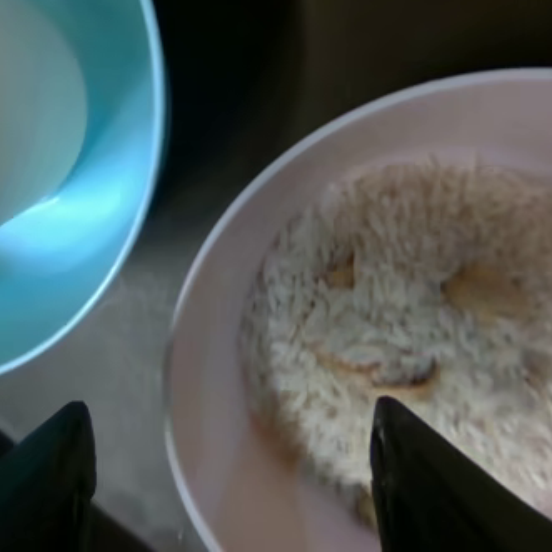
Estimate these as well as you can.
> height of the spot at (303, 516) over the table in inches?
~0.6 in
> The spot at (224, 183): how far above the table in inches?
~0.0 in
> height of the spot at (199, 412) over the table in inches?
~1.0 in
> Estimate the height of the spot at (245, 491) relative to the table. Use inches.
~1.0 in
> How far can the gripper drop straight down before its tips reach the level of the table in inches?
~2.2 in
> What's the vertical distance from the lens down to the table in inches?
~5.5 in
